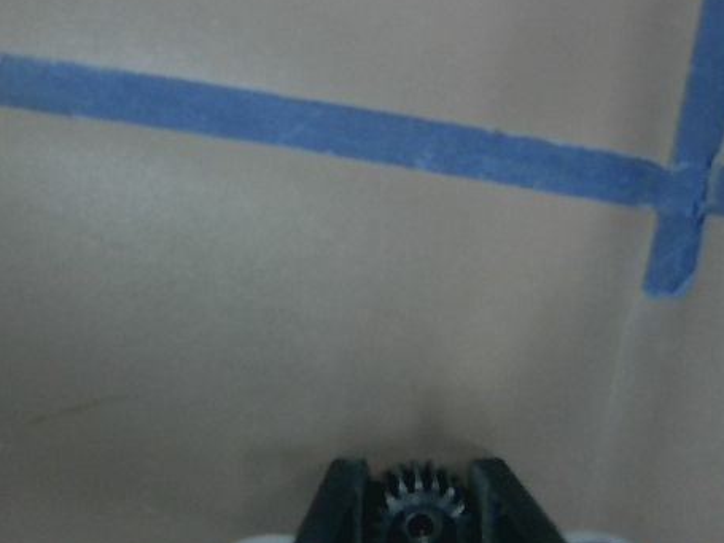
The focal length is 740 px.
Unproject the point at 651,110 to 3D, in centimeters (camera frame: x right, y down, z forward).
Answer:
(5.7, -3.1, 14.3)

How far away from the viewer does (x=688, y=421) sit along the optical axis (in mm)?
153

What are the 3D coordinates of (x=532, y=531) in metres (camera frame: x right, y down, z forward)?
(0.027, 0.041, 0.119)

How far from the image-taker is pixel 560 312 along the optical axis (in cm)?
14.9

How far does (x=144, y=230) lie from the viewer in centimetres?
14.6

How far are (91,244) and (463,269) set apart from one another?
0.074 metres

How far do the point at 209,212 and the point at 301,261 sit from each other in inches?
0.81

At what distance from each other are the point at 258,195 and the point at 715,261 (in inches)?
3.62

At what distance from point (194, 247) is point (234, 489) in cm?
5.1

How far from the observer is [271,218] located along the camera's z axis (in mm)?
146

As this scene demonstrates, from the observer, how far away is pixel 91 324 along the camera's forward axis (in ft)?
0.488

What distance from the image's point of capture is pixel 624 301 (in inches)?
5.87

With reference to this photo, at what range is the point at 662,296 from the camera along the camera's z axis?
14.9 centimetres

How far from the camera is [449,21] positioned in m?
0.140

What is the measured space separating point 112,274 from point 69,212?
0.048ft

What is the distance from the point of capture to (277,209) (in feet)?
0.477

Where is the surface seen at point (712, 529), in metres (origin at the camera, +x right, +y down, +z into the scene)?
(0.073, 0.054, 0.157)

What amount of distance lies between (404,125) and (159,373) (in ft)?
0.230
